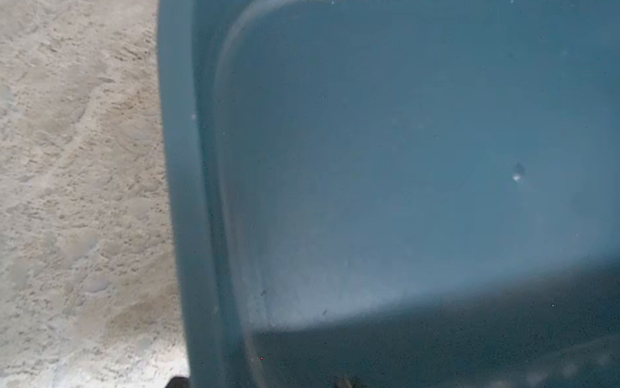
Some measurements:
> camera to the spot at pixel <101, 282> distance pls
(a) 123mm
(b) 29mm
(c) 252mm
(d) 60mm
a
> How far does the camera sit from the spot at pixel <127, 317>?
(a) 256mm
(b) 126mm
b
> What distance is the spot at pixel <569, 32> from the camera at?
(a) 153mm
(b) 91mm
a
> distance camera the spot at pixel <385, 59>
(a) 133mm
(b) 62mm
a
